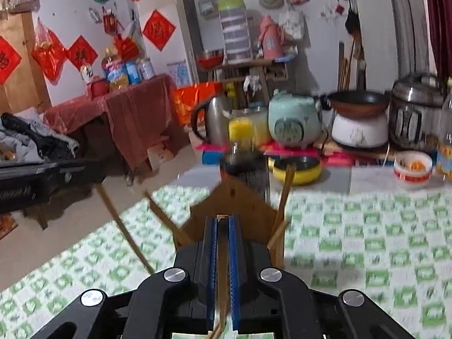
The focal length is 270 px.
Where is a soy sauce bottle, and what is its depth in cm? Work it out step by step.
Pixel: (245, 163)
Endpoints: (220, 164), (266, 159)
Size in pixels = √((266 − 220)² + (164 − 159)²) = 46 px
Physical size ≈ 6.6 cm
Distance from the camera = focal length × physical size / size in pixels = 270 × 6.6 / 46 = 38.7 cm
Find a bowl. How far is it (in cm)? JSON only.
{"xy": [413, 178], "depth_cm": 56.4}
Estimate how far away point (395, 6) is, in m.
1.56
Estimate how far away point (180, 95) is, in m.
2.24
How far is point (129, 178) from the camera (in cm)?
206.9
